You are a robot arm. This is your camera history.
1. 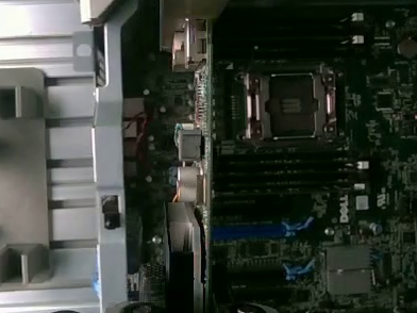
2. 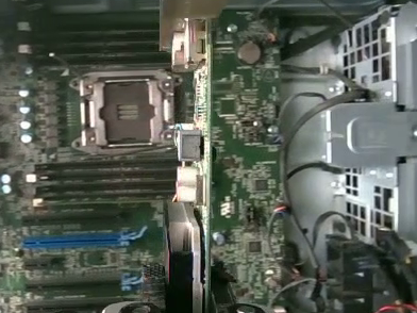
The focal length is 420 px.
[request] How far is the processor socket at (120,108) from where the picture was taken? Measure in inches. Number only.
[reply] 14.9
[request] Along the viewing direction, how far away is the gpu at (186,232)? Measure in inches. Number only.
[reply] 5.5
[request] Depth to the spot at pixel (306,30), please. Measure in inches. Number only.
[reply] 16.3
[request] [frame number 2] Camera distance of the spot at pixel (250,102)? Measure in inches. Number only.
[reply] 15.6
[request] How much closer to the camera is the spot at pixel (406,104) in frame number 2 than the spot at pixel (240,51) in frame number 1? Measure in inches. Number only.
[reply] 2.5
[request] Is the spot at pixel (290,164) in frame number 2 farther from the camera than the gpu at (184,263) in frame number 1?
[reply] yes
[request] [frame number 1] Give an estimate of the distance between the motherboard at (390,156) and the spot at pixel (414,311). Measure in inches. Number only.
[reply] 6.1
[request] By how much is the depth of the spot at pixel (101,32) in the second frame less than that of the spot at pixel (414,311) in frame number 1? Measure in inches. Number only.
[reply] 2.2
